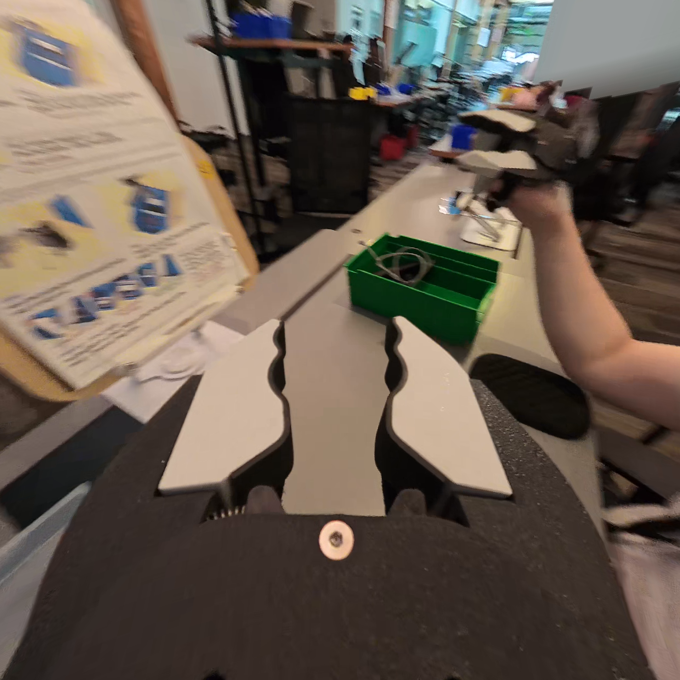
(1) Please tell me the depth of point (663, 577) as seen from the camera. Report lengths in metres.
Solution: 0.32 m
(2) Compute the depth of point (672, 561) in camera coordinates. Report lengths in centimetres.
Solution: 32 cm
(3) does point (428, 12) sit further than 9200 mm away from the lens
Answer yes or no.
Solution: No
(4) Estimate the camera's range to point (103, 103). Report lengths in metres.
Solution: 0.32 m
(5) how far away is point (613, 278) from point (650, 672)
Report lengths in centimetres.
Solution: 286 cm
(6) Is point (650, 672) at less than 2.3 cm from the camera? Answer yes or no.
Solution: No
